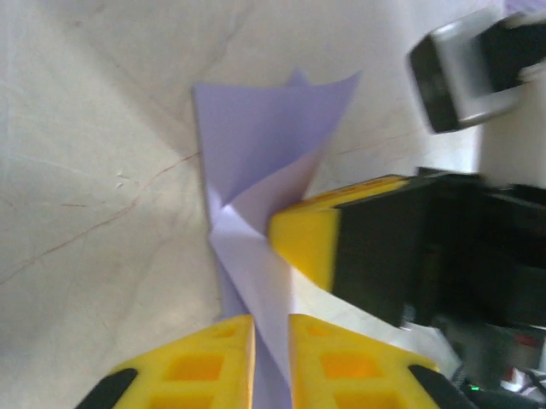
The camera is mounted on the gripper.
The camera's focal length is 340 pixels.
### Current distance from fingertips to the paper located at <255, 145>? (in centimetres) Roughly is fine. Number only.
9

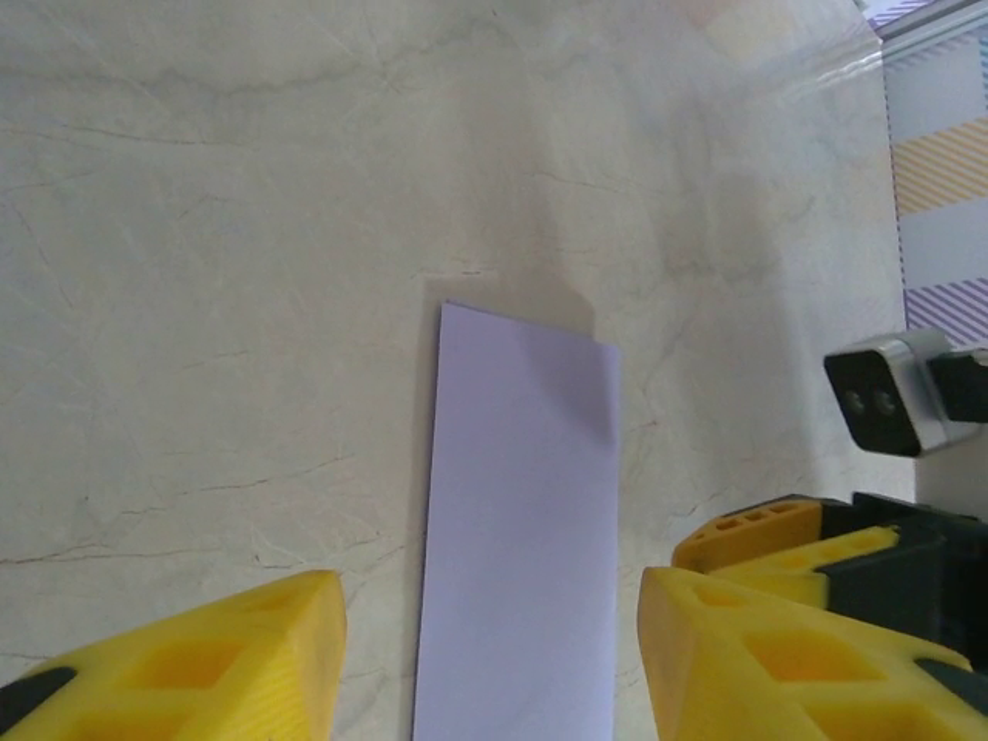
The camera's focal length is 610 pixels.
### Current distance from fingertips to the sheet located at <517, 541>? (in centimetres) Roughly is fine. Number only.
13

